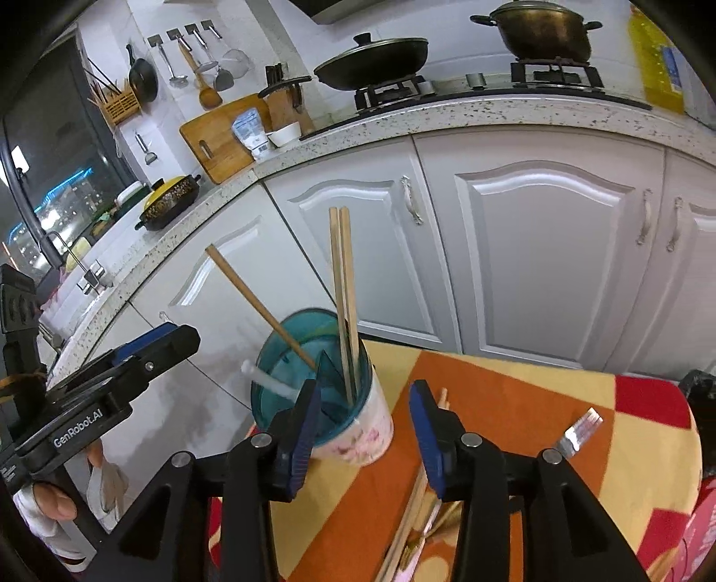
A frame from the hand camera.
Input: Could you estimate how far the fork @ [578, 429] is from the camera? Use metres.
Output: 0.199
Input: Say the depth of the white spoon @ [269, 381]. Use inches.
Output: 10.0
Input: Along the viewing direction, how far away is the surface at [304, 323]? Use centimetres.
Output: 26.6
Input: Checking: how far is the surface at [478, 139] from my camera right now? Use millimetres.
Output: 339
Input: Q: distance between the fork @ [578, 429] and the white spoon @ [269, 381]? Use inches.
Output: 12.7
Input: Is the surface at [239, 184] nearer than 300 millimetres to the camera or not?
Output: No.
